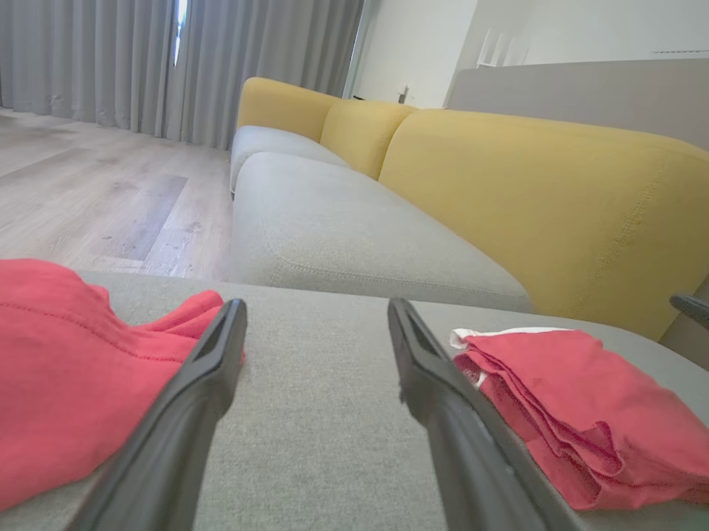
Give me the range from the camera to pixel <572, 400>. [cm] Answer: 24.6 cm.
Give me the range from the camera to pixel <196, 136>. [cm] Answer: 315.6 cm.
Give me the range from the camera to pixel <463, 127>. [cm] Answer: 117.5 cm.
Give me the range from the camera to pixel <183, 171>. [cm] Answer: 217.0 cm.
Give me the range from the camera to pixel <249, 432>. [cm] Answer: 19.3 cm.
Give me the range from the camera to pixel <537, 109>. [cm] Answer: 131.3 cm.
